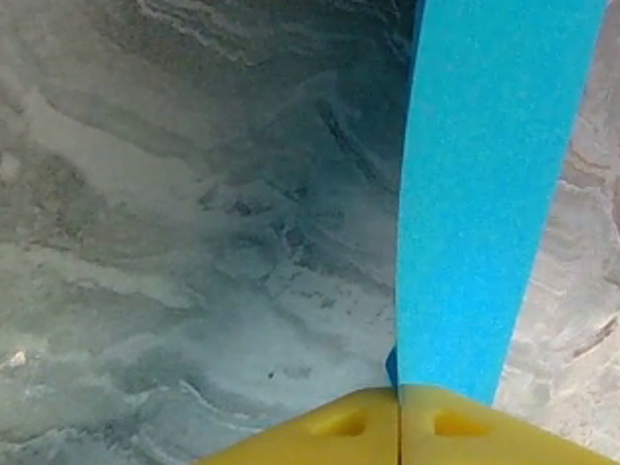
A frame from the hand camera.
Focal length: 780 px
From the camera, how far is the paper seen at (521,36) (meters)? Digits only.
0.13

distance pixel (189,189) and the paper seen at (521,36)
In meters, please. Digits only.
0.07

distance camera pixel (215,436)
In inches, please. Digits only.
5

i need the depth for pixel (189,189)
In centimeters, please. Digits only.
10

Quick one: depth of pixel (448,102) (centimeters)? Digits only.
12

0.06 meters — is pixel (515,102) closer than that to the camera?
No

